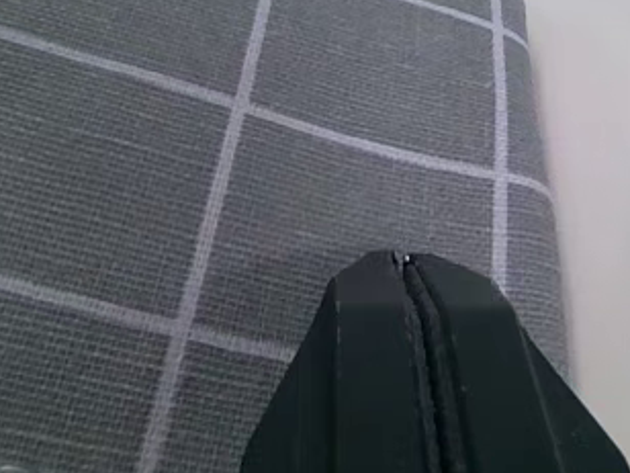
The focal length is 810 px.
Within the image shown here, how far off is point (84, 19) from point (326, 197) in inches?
1.76

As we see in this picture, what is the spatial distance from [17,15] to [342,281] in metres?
0.069

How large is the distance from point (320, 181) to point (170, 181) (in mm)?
20

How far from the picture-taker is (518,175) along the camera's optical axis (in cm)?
12.1

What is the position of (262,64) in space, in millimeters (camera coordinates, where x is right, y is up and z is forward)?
(-8, 26, 120)

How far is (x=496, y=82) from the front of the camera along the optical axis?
0.432 ft

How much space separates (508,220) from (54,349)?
2.52 inches

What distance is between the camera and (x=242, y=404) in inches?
3.52

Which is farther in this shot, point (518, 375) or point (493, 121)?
point (493, 121)

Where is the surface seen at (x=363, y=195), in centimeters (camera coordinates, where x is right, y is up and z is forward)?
(0.7, 0.6, 11.1)

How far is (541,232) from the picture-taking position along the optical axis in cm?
11.7

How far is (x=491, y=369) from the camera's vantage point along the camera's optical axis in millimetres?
68

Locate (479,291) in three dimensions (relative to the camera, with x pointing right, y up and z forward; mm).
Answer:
(16, -5, 78)

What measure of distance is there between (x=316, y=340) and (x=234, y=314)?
24 millimetres

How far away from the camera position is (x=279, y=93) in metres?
0.118

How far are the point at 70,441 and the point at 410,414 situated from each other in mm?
38

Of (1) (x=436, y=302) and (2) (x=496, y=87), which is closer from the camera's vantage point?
(1) (x=436, y=302)

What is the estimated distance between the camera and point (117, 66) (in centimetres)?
11.3

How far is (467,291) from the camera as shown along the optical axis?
3.06 inches

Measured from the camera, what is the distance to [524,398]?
66 millimetres

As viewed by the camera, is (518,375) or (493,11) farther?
(493,11)
